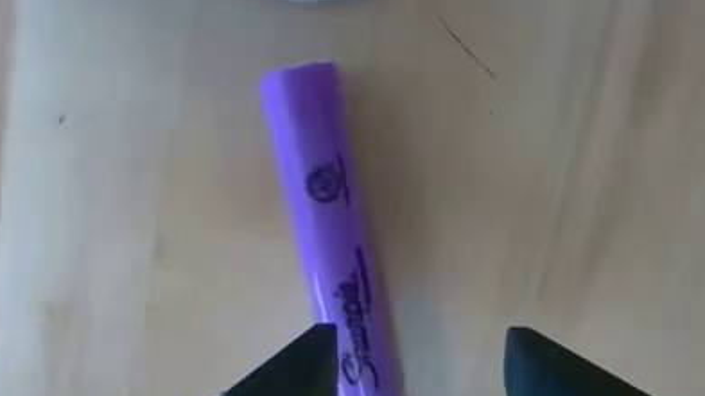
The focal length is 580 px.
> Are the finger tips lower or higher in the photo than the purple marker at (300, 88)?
lower
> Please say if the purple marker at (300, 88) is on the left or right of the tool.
left
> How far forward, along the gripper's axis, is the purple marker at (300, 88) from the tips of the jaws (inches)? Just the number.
1.3
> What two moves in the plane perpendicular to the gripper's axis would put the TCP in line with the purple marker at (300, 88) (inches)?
1.1 left; 1.8 up
